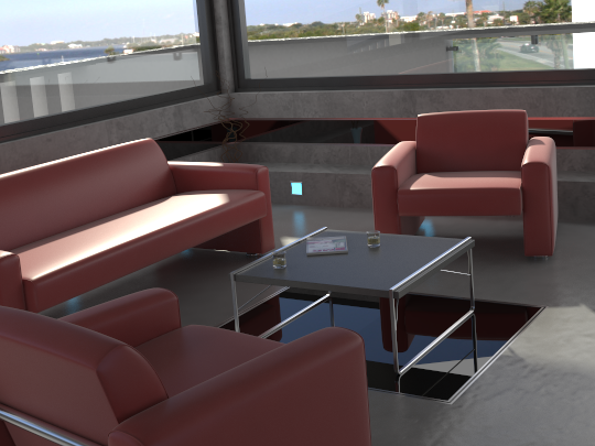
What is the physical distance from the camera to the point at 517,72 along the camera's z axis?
7961 mm

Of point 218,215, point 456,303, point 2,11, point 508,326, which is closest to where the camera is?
point 508,326

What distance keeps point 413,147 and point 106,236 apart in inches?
102

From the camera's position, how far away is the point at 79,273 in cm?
532

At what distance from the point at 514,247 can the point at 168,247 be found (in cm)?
247

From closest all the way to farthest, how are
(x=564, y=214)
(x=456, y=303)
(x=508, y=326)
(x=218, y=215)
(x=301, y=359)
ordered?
(x=301, y=359) → (x=508, y=326) → (x=456, y=303) → (x=218, y=215) → (x=564, y=214)

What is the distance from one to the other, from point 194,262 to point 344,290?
244 centimetres

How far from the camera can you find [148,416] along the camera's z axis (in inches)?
114

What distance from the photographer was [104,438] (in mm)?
3064

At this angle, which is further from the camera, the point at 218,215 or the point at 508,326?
the point at 218,215

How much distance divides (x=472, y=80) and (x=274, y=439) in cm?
556

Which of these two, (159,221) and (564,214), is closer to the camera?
(159,221)

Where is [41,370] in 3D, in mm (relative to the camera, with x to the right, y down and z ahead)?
(-813, 467, 3106)

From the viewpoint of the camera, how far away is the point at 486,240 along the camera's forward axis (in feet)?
23.3

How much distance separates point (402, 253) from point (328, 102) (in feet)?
12.0

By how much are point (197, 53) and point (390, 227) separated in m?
3.30

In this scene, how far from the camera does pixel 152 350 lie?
391cm

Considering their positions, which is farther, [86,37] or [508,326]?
[86,37]

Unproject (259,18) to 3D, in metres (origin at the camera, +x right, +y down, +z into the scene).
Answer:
(-0.36, -1.94, 9.16)

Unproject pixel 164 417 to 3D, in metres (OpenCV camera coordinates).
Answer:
(-0.39, 0.57, 2.89)

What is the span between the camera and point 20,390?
3.30 m

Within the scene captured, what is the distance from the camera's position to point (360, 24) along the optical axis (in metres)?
8.63

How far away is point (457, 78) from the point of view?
27.0 feet
